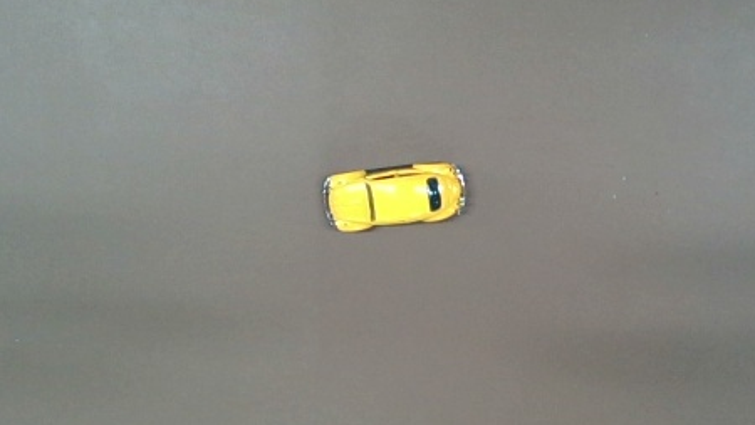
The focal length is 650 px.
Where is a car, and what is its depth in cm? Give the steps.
Pixel: (395, 199)
Edges: (326, 205), (464, 188)
Size in pixels = √((464 - 326)² + (205 - 188)²) = 139 px
Actual size ≈ 11.1 cm
Distance = focal length × actual size / size in pixels = 650 × 11.1 / 139 = 51.9 cm
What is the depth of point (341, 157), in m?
0.53
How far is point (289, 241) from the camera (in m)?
0.55
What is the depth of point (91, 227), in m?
0.55
